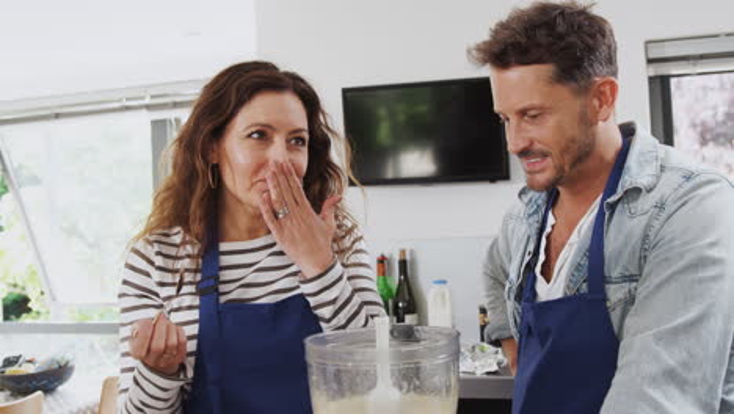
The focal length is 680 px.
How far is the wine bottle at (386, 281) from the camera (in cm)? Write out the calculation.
Endpoints: (378, 256), (392, 317)
Real size ≈ 29.0 cm
Size in pixels = √((392 - 378)² + (317 - 256)²) = 63 px
Distance = focal length × real size / size in pixels = 680 × 29.0 / 63 = 313.0 cm
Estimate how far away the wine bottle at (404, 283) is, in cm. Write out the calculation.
Endpoints: (405, 249), (405, 323)
Real size ≈ 34.4 cm
Size in pixels = 323 - 249 = 74 px
Distance = focal length × real size / size in pixels = 680 × 34.4 / 74 = 316.1 cm
